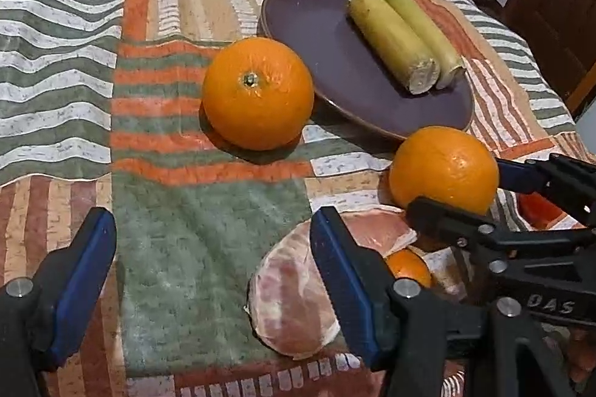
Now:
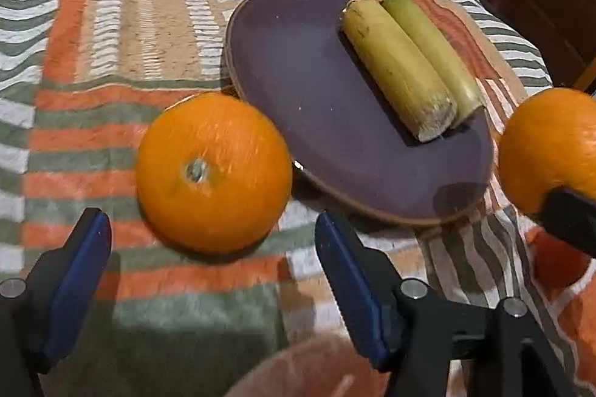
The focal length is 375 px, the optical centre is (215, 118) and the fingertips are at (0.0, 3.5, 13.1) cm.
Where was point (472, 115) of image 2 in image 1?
[455, 77]
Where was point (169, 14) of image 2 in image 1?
out of view
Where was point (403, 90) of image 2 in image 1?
[396, 53]
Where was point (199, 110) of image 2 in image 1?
[248, 45]
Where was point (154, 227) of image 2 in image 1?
[213, 132]
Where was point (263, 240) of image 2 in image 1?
[294, 145]
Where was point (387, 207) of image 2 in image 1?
[386, 128]
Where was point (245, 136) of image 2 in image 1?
[282, 58]
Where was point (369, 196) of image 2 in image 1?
[372, 120]
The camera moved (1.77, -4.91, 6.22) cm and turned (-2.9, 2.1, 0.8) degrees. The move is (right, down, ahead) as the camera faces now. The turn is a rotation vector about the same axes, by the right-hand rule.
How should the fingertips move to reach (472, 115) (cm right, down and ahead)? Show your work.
Match in image 1: (455, 77)
Lens distortion: too large to triangulate
Depth by eye ≈ 21.3 cm
Right of the camera ≈ 17.7 cm
Down from the camera ≈ -0.2 cm
Offset = (right, down, depth) - fingertips = (17.7, -0.2, 21.3) - (0.0, 3.5, 13.1) = (17.7, -3.7, 8.2) cm
Would closing now pinch that exact spot? no
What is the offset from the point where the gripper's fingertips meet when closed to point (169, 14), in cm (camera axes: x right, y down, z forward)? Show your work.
Match in image 1: out of view, so can't triangulate
Depth by eye ≈ 25.4 cm
Right of the camera ≈ -3.2 cm
Down from the camera ≈ -7.2 cm
Offset = (right, down, depth) - fingertips = (-3.2, -7.2, 25.4) - (0.0, 3.5, 13.1) = (-3.2, -10.7, 12.3) cm
Would closing now pinch that exact spot? no
